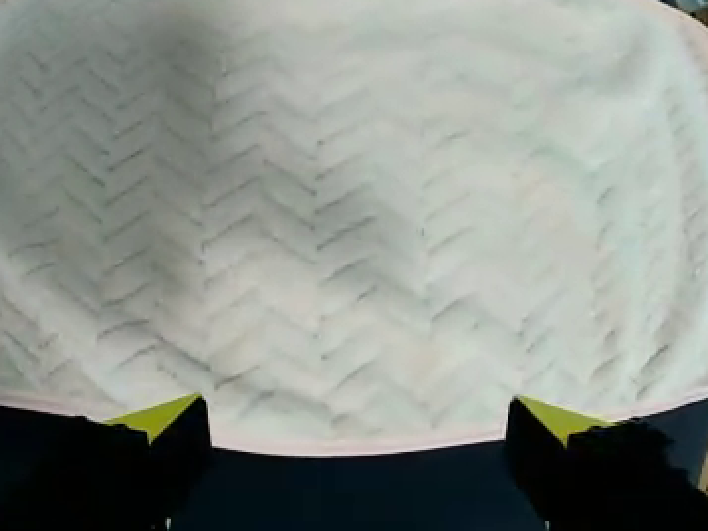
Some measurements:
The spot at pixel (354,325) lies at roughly 19.0 cm from the camera.
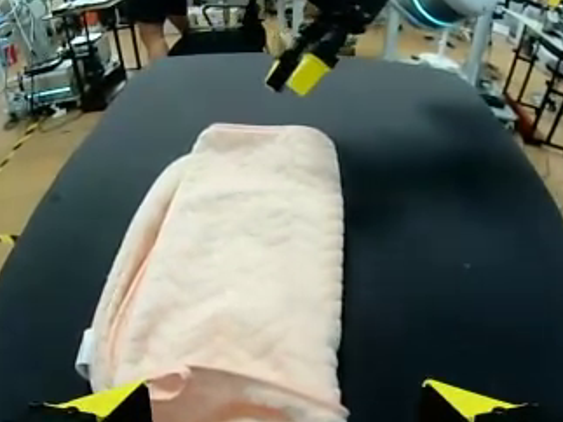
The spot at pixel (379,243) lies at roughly 34.5 cm from the camera.
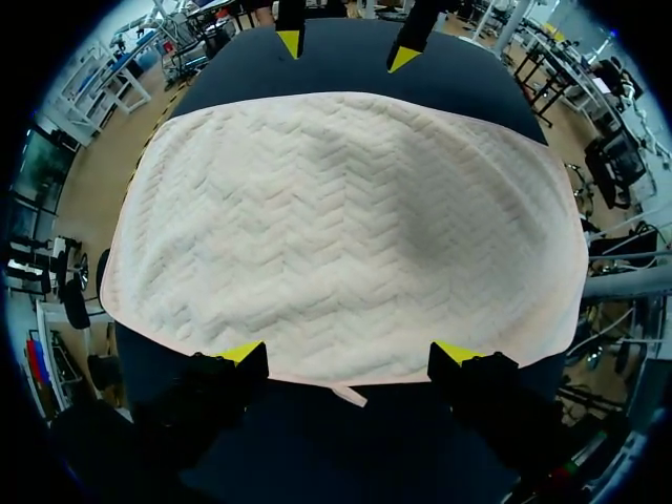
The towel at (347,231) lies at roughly 19.5 cm from the camera.
